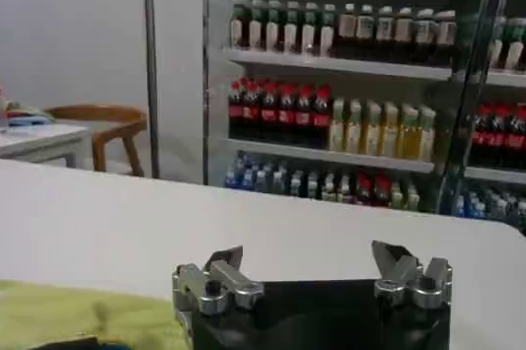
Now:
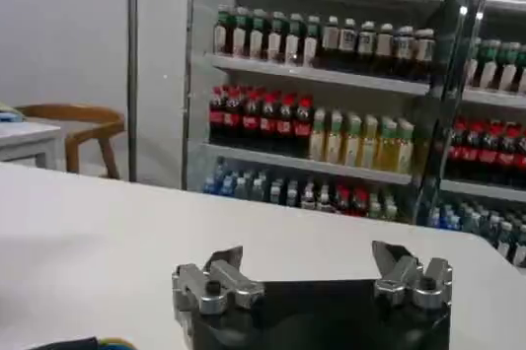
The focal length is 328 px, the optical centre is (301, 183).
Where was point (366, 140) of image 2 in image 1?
[387, 129]
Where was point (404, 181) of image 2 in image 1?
[426, 170]
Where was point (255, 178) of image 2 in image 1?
[274, 171]
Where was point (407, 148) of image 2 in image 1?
[428, 135]
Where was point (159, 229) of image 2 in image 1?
[185, 224]
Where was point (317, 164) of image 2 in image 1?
[337, 154]
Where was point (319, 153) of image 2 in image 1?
[338, 143]
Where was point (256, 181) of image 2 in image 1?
[275, 174]
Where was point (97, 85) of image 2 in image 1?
[118, 84]
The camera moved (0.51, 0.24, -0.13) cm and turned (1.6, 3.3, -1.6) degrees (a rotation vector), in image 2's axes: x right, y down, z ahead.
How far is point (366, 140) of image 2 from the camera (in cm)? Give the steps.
Same point in image 1: (387, 129)
Lens distortion: small
Corrected for the turn = (387, 129) rotated by (-1.6, -3.3, 1.6) degrees = (368, 141)
Disparity in x = 368 - 366 = 2 px, too small to triangulate
Estimated depth ~ 132.9 cm
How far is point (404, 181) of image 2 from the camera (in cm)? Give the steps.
Same point in image 1: (426, 170)
Lens distortion: small
Corrected for the turn = (426, 170) rotated by (-1.6, -3.3, 1.6) degrees = (405, 182)
Disparity in x = 405 - 404 = 1 px, too small to triangulate
Estimated depth ~ 134.7 cm
